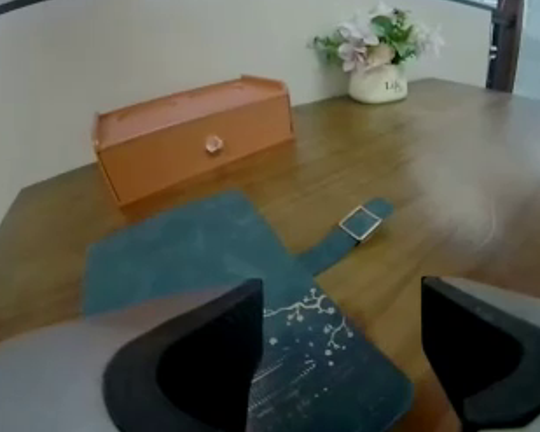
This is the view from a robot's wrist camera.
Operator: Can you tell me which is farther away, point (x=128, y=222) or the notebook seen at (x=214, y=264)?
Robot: point (x=128, y=222)
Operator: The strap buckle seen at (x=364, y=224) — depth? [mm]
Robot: 188 millimetres
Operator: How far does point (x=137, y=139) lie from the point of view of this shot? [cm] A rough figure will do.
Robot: 26 centimetres
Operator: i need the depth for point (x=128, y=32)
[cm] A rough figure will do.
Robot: 33 centimetres
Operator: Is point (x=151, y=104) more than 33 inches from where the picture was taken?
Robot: no
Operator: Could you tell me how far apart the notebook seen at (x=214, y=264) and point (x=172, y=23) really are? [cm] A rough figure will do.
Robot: 38 centimetres
